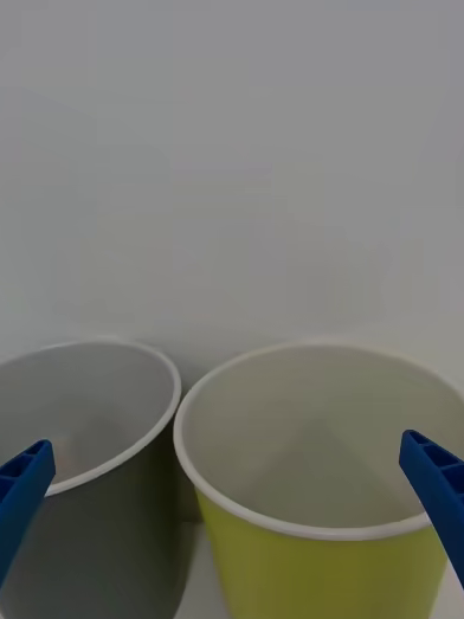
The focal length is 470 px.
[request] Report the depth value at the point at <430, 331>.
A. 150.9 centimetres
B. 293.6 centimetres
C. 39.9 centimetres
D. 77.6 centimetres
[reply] C.
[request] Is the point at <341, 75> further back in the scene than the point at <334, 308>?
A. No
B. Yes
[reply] A.
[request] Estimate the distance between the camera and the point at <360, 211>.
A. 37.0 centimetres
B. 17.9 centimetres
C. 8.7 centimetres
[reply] A.
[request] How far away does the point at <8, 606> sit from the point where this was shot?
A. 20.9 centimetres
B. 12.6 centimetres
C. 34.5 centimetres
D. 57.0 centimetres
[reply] C.
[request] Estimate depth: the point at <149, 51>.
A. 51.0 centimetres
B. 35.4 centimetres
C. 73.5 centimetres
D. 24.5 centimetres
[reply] B.
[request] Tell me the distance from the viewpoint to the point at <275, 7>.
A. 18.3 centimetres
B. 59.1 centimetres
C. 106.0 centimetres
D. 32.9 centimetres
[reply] D.
